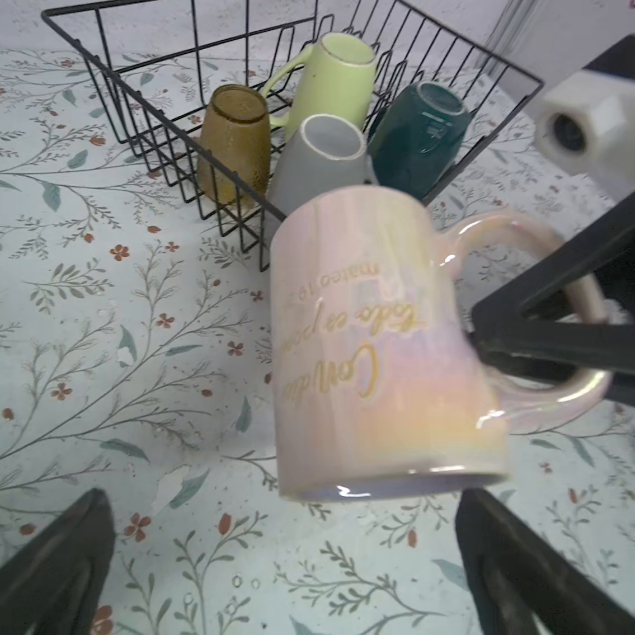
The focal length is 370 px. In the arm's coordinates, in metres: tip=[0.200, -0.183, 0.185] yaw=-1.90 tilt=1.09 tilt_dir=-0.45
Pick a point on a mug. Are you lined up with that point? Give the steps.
Mug: at (383, 358)
Spot straight below the gripper: (220, 553)
Offset right in the image ≈ 0.032 m
Offset up in the image ≈ 0.042 m
Image right, in the arm's axes = (cos(yaw), sin(yaw)) = (cos(-1.90), sin(-1.90)) = (-0.323, -0.946)
Image up, in the arm's axes = (-sin(yaw), cos(yaw)) = (0.946, -0.323)
Move = offset right × image right + offset up × image up = 0.032 × (-0.323, -0.946) + 0.042 × (0.946, -0.323) = (0.029, -0.044) m
Goal = tip + move = (0.200, -0.183) + (0.029, -0.044) = (0.229, -0.227) m
Length of the move = √(0.029² + (-0.044)²) = 0.053 m
Lined up (within 0.02 m)? 0.053 ≥ 0.02, so no
